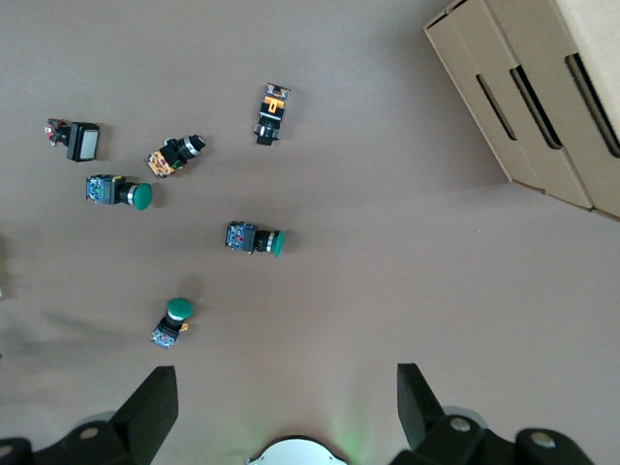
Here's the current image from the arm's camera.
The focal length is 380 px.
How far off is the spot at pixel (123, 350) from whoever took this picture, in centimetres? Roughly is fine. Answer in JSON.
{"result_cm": 62}
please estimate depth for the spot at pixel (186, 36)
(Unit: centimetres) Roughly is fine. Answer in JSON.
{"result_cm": 47}
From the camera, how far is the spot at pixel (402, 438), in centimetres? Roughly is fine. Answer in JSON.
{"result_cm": 68}
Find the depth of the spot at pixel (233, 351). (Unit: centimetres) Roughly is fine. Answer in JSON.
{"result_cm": 62}
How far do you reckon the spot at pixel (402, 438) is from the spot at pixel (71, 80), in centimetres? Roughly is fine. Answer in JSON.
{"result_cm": 77}
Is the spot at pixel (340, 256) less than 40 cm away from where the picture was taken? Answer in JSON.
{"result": false}
